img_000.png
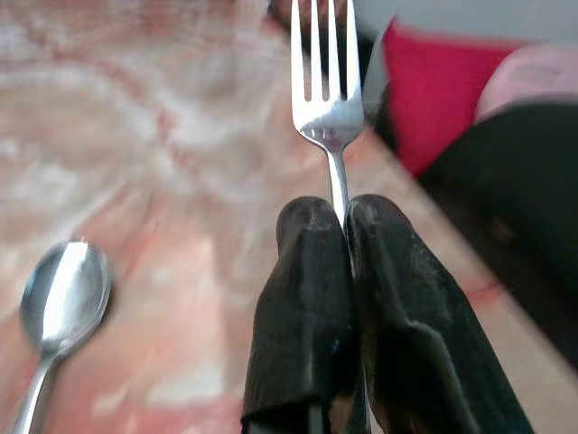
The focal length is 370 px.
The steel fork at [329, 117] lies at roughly 4.8in from the camera.
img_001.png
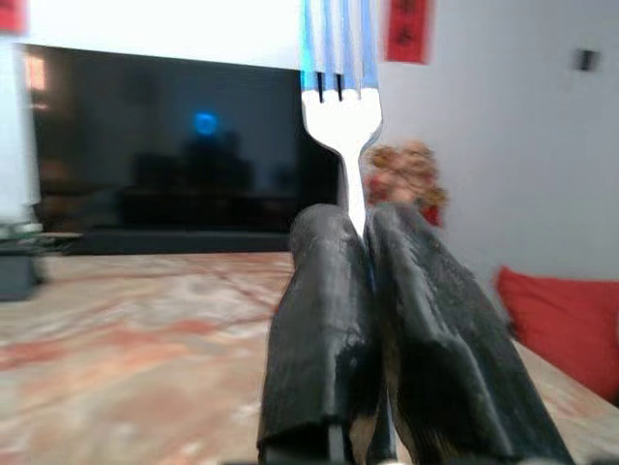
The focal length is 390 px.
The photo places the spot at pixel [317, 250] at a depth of 2.9in.
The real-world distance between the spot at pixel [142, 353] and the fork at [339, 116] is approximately 16.5in.
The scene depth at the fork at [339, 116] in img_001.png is 4.8in.
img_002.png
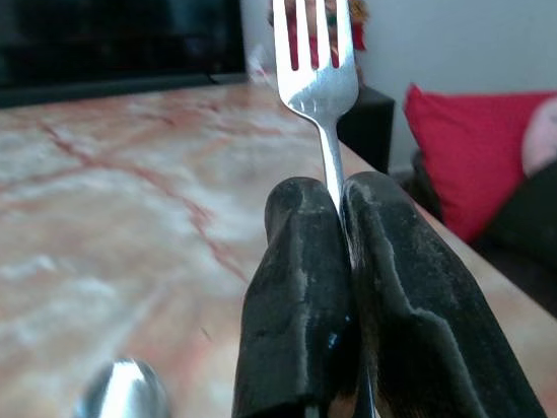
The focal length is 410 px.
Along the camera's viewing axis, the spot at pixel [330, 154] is 4.2in out.
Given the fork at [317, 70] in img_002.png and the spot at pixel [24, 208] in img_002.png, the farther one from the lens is the spot at pixel [24, 208] in img_002.png.
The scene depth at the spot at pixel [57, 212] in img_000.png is 9.6in.
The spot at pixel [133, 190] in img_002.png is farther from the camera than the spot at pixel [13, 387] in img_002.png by 8.0in.
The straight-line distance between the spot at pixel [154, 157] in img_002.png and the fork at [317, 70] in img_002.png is 16.5in.
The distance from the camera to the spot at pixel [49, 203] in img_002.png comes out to 16.3in.
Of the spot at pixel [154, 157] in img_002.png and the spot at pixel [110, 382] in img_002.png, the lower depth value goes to the spot at pixel [110, 382] in img_002.png.
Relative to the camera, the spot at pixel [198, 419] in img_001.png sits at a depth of 13.3in.
